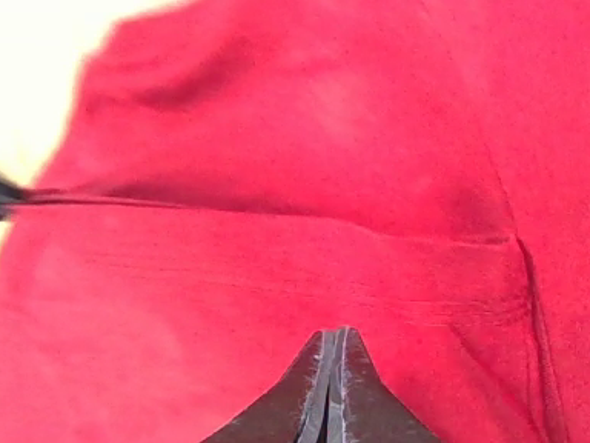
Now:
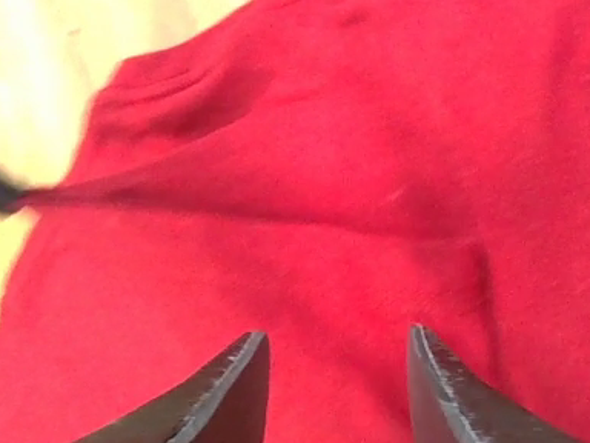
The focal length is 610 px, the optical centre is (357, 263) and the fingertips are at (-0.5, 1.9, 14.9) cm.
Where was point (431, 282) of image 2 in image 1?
[467, 287]
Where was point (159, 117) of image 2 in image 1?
[155, 88]
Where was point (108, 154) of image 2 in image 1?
[100, 130]
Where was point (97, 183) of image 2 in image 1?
[90, 167]
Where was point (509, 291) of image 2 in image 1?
[556, 299]
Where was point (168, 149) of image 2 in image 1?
[166, 127]
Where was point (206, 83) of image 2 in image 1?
[207, 48]
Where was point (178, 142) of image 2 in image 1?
[177, 118]
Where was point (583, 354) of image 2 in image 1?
out of view
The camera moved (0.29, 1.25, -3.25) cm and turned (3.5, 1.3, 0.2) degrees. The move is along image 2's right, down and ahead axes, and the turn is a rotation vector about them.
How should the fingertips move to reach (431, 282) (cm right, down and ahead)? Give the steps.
Match in image 1: (467, 287)
Lens distortion: small
Without the rotation = (467, 287) rotated by (-3.5, -1.3, -0.2) degrees = (453, 324)
Disparity in y = 324 - 282 = 42 px
Pixels from centre = 324 - 263 = 61 px
Depth = (focal length * move down - pixels from centre * move ahead) / disparity = (610 * 1.25 - 61 * (-3.25)) / 42 = (762.5 - (-198.25)) / 42 = 960.75 / 42 = 22.9 cm
Right of the camera = (x - centre x) * depth / focal length = (431 - 357) * 22.9 / 610 = 2.8 cm
Down from the camera = (y - centre y) * depth / focal length = (282 - 263) * 22.9 / 610 = 0.7 cm
From the fingertips = (right, down, depth) - fingertips = (2.8, 0.7, 22.9) - (-0.5, 1.9, 14.9) = (3.3, -1.2, 8.0) cm
Is that point where the fingertips would close? no
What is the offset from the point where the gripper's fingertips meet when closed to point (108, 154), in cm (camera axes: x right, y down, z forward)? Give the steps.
Match in image 1: (100, 130)
Lens distortion: small
Without the rotation = (100, 130) rotated by (-3.5, -1.3, -0.2) degrees = (86, 168)
Disparity in x = 86 - 108 = -22 px
Pixels from centre = 86 - 357 = -271 px
Depth = (focal length * move right - pixels from centre * move ahead) / disparity = (610 * 0.29 - (-271) * (-3.25)) / (-22) = (176.9 - 880.75) / (-22) = -703.85 / (-22) = 32.0 cm
Right of the camera = (x - centre x) * depth / focal length = (108 - 357) * 32.0 / 610 = -13.1 cm
Down from the camera = (y - centre y) * depth / focal length = (154 - 263) * 32.0 / 610 = -5.7 cm
From the fingertips = (right, down, depth) - fingertips = (-13.1, -5.7, 32.0) - (-0.5, 1.9, 14.9) = (-12.6, -7.6, 17.1) cm
Is that point where the fingertips would close? no
